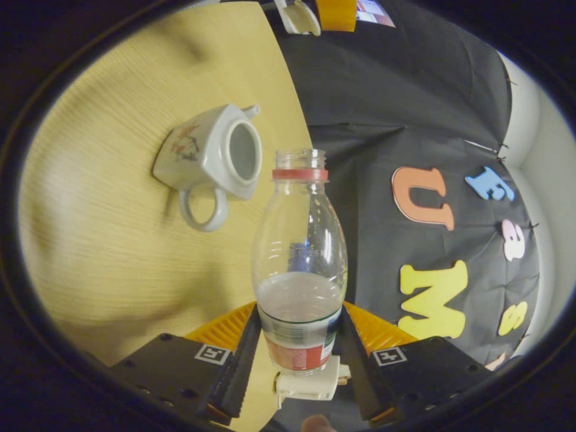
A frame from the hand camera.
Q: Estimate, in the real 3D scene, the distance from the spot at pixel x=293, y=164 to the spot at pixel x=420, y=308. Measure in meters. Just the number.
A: 0.725
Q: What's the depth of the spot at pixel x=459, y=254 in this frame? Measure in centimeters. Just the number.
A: 54.2
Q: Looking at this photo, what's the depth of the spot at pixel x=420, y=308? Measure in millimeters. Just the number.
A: 488
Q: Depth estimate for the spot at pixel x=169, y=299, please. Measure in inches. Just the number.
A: 4.4
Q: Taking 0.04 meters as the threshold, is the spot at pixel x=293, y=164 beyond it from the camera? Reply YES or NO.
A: YES
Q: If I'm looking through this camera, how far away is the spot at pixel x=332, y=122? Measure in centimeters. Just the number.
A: 96.2
